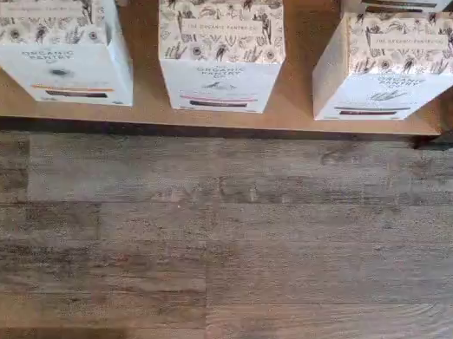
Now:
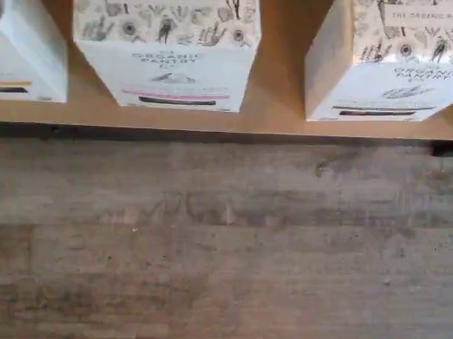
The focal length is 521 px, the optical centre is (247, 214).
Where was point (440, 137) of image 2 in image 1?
[418, 132]
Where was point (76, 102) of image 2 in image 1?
[139, 105]
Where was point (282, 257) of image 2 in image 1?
[295, 228]
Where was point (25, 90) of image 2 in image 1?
[106, 96]
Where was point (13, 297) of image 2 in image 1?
[84, 258]
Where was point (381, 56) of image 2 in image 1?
[368, 69]
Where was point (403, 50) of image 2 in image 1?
[383, 65]
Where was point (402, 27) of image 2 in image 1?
[382, 49]
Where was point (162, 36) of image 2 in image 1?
[219, 56]
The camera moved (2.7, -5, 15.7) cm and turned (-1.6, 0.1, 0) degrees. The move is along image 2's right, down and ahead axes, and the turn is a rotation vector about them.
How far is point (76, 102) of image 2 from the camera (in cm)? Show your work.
Same point in image 1: (139, 105)
Lens distortion: small
With the camera's turn undone = (139, 105) rotated by (1.6, -0.1, 0) degrees = (137, 90)
Shift in x = 137 − 76 = 61 px
Pixels from centre = 137 − 247 = -110 px
Depth = (focal length × move right − pixels from centre × move ahead) ÷ shift = (521 × 2.7 − (-110) × 15.7) ÷ 61 = (1406.7 − (-1727)) ÷ 61 = 3133.7 ÷ 61 = 51.4 cm
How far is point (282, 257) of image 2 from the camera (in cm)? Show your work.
Same point in image 1: (295, 228)
Lens distortion: small
With the camera's turn undone = (295, 228) rotated by (1.6, -0.1, 0) degrees = (294, 213)
Shift in y = 213 − 257 = -44 px
Pixels from centre = 213 − 214 = -1 px
Depth = (focal length × move down − pixels from centre × move ahead) ÷ shift = (521 × (-5) − (-1) × 15.7) ÷ (-44) = (-2605 − (-15.7)) ÷ (-44) = -2589.3 ÷ (-44) = 58.8 cm
